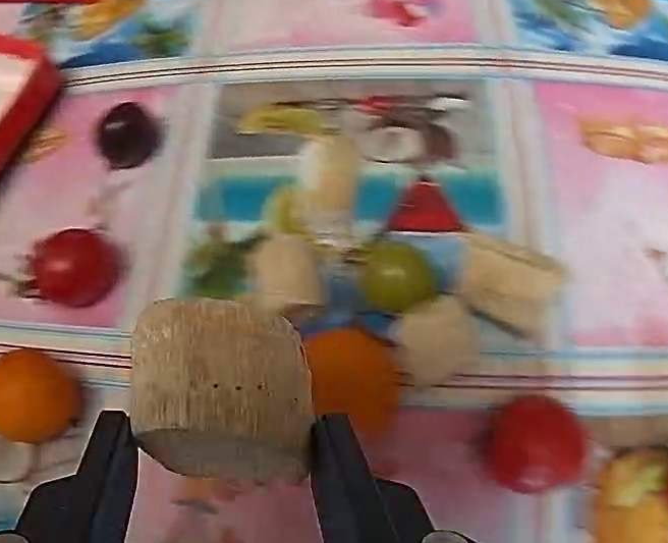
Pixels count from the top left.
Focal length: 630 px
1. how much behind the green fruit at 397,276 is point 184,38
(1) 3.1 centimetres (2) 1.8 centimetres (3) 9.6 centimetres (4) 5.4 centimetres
(3) 9.6 centimetres
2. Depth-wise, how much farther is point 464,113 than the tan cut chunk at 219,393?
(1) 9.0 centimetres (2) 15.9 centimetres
(2) 15.9 centimetres
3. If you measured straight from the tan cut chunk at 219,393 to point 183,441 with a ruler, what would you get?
1.1 centimetres
